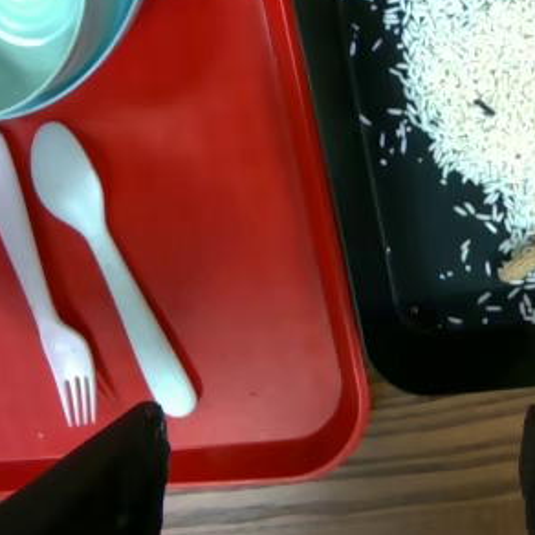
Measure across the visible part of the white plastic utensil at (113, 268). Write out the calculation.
True size ≈ 15.6 cm
Edges: (38, 132), (191, 411)
Size in pixels = sqrt((191 - 38)^2 + (411 - 132)^2) = 318 px
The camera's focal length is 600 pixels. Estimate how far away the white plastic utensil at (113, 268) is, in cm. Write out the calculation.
Distance from the camera = focal length * true size / size in pixels = 600 * 15.6 / 318 = 29.4 cm
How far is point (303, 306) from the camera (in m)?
0.28
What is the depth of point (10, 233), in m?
0.29
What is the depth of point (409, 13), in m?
0.24
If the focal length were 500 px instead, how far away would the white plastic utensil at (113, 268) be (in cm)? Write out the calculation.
Distance from the camera = focal length * true size / size in pixels = 500 * 15.6 / 318 = 24.5 cm
